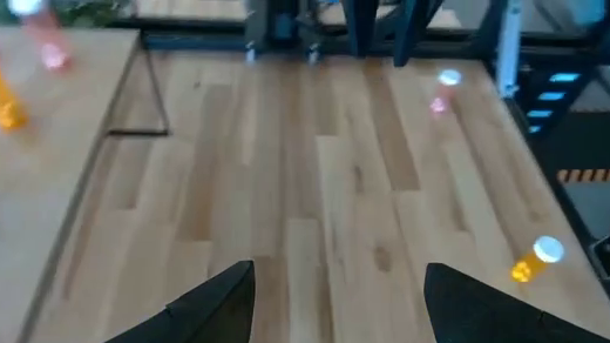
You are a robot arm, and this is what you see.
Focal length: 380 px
The in-plane displacement between the gripper axis and the pink bottle located at (51, 54) amounts to 0.258 meters left and 0.076 meters up.
For alignment with the white cap located at (549, 248), the direction of travel is right.
Measured along the approach axis, the fingertips are short of the white cap located at (549, 248) by 0.261 meters.
